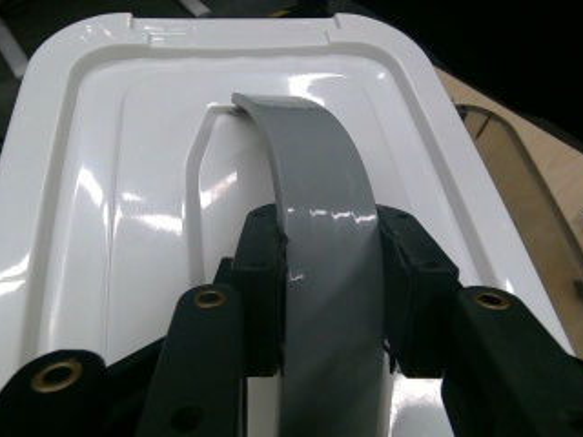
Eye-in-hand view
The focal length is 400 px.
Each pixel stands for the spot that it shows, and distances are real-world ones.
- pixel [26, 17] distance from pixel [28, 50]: 9 in.
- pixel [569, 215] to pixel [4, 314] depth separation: 14 in.
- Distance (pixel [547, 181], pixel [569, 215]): 2 in.
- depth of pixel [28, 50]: 61 in.
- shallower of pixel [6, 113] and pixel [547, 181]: Pixel [547, 181].
